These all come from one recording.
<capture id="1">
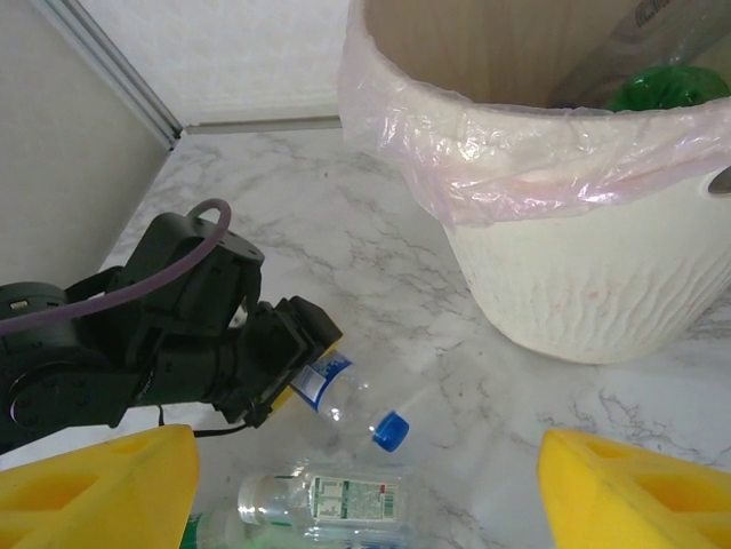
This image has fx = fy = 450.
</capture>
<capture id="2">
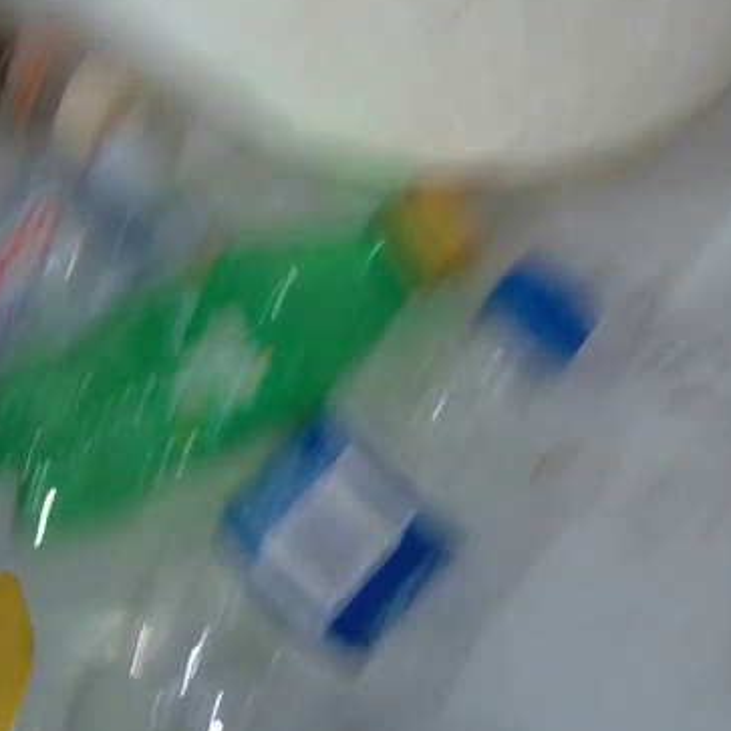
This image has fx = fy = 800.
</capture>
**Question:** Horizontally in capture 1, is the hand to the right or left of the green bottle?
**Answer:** left

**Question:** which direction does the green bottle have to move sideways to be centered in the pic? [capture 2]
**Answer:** right

